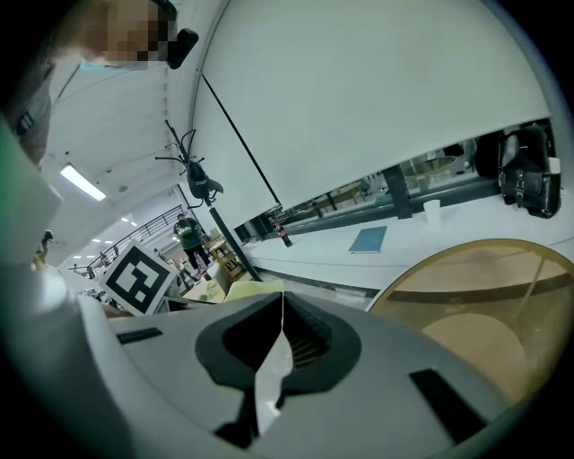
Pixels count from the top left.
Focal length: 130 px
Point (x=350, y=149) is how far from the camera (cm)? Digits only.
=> 56
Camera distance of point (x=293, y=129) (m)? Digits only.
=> 0.70
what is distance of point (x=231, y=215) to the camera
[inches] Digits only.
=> 87
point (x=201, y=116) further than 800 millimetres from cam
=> yes
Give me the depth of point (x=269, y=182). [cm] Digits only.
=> 110
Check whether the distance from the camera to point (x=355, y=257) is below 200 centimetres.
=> yes
